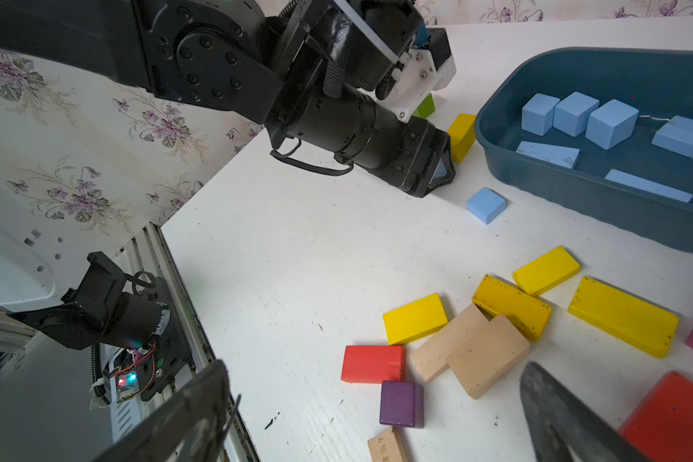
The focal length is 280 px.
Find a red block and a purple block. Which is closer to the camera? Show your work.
Red block: pixel (372, 362), depth: about 26.1 cm
Purple block: pixel (399, 405), depth: about 22.4 cm
Compare the depths: 22.4 < 26.1
Closer: purple block
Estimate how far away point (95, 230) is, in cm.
57.6
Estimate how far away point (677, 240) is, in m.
0.224
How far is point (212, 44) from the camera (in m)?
0.163
